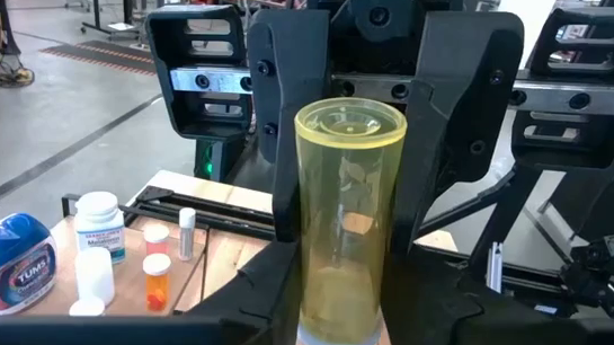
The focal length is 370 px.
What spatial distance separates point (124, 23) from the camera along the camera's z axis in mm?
5277

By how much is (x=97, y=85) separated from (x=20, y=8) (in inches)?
116.16

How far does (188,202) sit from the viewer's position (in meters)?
0.823

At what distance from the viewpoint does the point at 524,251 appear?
2.486m

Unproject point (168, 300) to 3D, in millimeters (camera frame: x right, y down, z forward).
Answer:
(-160, 148, 417)

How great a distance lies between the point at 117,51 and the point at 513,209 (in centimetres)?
525.4

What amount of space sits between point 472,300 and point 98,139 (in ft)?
10.392

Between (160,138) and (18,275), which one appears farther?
(160,138)

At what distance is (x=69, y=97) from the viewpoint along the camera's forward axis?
130.07 inches

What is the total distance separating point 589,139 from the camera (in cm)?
13.8

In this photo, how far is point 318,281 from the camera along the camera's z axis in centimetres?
9.1

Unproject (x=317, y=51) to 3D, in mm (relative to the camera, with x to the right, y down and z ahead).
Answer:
(4, -43, 132)

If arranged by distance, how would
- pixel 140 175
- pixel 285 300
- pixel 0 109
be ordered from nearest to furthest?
pixel 285 300 → pixel 140 175 → pixel 0 109

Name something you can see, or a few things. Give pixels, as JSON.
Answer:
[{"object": "yellowish see-through bottle", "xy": [349, 212]}]

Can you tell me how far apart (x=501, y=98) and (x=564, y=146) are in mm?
34

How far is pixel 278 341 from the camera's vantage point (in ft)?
0.216

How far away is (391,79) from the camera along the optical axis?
141mm

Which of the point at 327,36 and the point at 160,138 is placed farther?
the point at 160,138
